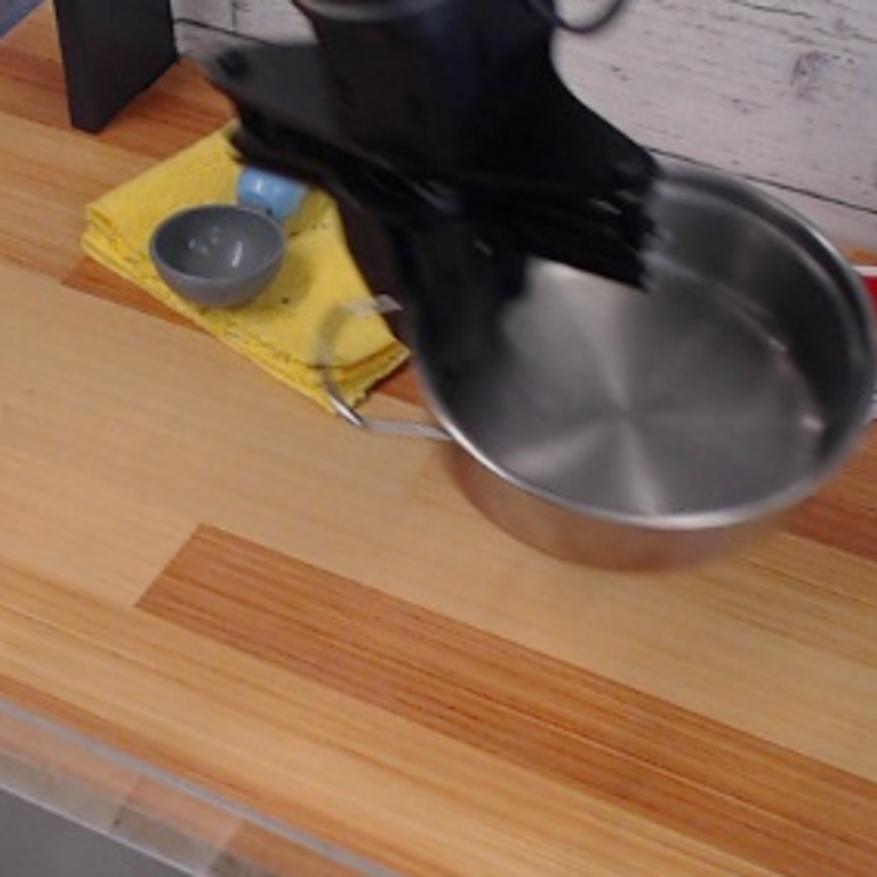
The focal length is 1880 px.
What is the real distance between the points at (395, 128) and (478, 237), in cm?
2.8
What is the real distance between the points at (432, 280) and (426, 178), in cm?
3.4
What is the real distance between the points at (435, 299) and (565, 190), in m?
0.071
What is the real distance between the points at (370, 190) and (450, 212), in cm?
2.0
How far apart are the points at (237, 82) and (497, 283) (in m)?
0.069
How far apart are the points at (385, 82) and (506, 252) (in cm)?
4.9
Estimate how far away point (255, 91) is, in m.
0.391
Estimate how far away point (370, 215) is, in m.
0.390
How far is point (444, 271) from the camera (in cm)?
39.3
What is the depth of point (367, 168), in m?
0.392
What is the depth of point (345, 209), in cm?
39.3
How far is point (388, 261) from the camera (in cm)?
40.1
